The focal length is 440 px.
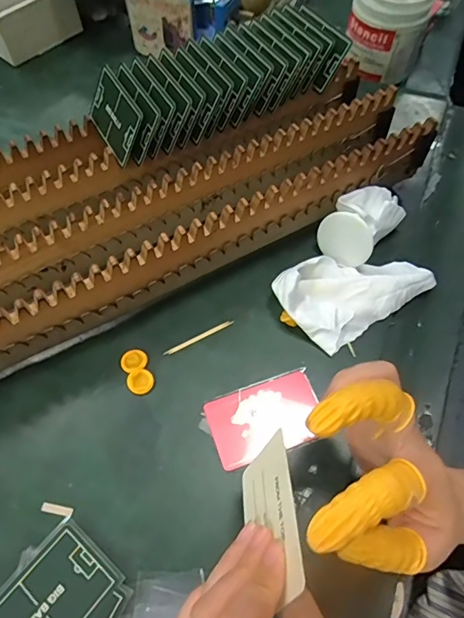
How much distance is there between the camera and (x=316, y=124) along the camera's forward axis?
40.1 cm

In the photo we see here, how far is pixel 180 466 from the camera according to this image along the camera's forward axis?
1.063 ft

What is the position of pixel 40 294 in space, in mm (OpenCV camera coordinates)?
(-134, -10, 306)

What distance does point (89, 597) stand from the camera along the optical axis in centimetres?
27.7

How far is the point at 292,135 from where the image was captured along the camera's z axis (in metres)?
0.395

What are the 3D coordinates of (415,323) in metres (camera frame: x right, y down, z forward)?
(0.166, 0.013, 0.396)

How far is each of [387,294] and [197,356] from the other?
6.88 inches

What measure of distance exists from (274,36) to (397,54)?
21.6 cm

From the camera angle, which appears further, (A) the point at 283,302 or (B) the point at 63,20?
(B) the point at 63,20

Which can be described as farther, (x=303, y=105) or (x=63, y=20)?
(x=63, y=20)

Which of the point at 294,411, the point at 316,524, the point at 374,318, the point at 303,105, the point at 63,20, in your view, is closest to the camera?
the point at 316,524

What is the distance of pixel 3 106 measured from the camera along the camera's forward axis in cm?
52.9

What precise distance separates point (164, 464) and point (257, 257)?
203 millimetres

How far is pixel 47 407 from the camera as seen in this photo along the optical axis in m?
0.345

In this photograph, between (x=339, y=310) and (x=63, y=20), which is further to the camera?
(x=63, y=20)

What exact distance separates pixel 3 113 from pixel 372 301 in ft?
1.563

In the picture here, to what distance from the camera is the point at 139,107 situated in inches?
14.02

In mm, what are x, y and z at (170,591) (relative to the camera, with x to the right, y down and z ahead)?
(-40, 183, 283)

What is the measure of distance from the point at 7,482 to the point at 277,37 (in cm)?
44.5

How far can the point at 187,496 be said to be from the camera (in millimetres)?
314

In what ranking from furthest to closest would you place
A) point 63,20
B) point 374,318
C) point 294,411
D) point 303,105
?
point 63,20, point 303,105, point 374,318, point 294,411

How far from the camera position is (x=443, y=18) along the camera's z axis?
25.73 inches

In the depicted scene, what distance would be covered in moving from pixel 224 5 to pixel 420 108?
0.257 meters
